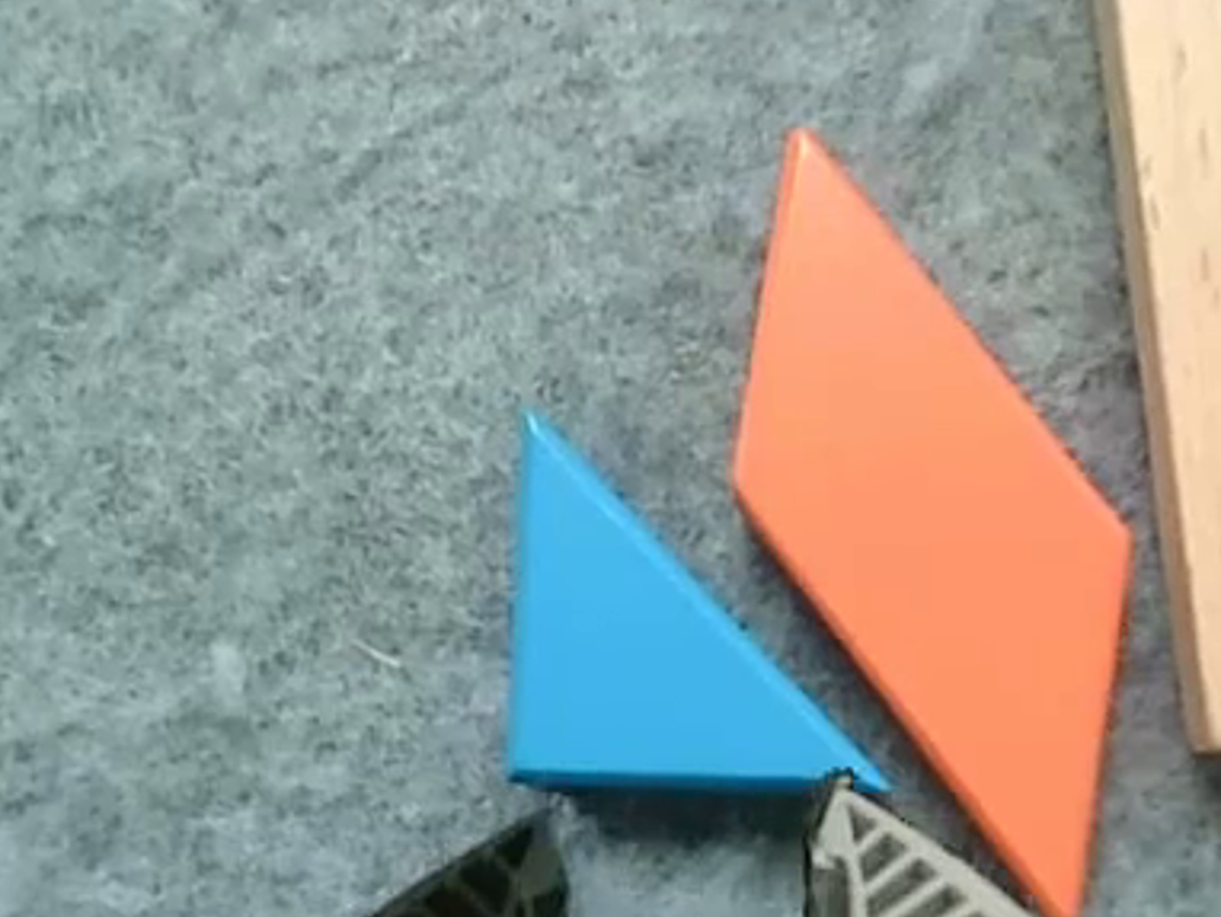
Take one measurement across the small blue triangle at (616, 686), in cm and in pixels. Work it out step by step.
Real size ≈ 2.3 cm
Endpoints: (518, 779), (709, 599)
Size in the image = √((709 − 518)² + (779 − 599)²) = 262 px
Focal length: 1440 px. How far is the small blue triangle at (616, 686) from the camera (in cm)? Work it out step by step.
Distance from the camera = focal length × real size ÷ size in the image = 1440 × 2.3 ÷ 262 = 12.6 cm
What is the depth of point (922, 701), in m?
0.123
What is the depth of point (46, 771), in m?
0.144
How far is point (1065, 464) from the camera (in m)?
0.123
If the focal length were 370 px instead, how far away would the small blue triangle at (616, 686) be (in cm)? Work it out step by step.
Distance from the camera = focal length × real size ÷ size in the image = 370 × 2.3 ÷ 262 = 3.2 cm
